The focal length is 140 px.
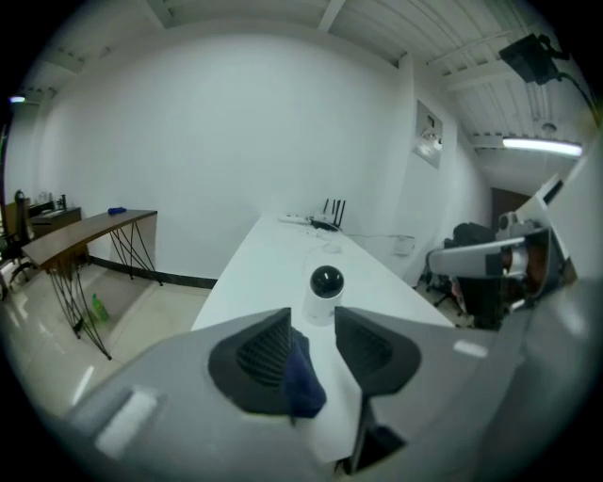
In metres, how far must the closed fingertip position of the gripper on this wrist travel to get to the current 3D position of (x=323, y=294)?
0.13

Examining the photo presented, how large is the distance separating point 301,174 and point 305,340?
1046 millimetres

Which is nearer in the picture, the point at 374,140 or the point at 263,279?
the point at 263,279

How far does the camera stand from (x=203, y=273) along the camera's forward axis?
109.7 cm

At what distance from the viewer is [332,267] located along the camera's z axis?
248mm

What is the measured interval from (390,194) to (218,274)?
66.37 inches

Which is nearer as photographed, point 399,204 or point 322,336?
point 322,336

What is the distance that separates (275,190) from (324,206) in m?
0.41

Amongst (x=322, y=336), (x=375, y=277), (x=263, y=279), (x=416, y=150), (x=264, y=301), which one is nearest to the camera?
(x=322, y=336)

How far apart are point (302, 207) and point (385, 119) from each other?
44.92 inches

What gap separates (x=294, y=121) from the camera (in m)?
0.86

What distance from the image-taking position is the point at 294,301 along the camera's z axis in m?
0.30

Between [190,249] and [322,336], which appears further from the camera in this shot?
[190,249]

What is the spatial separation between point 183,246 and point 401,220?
190.2cm

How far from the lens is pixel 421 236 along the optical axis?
124.5cm

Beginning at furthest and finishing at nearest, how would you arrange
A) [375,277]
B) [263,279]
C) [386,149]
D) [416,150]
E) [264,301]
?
1. [386,149]
2. [416,150]
3. [375,277]
4. [263,279]
5. [264,301]

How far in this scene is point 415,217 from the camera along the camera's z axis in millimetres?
1142

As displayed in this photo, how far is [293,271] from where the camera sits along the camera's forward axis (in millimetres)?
419

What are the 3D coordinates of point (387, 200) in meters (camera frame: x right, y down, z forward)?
(0.714, -0.351, 1.134)

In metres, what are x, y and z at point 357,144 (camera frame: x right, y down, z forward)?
(0.418, -0.790, 1.009)

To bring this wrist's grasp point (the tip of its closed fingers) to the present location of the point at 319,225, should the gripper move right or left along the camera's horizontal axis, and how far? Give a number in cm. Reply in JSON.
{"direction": "right", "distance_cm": 7.8}

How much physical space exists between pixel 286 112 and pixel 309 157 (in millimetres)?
385

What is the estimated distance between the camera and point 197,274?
108.6 cm

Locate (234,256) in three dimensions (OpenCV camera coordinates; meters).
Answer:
(-0.239, 0.056, 0.433)

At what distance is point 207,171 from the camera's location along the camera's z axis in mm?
846

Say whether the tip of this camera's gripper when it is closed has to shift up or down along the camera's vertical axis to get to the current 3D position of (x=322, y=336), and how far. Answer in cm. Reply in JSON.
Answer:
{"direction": "down", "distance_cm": 11.8}

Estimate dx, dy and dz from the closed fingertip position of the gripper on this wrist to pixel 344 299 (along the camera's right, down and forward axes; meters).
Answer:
(0.084, 0.095, 0.216)
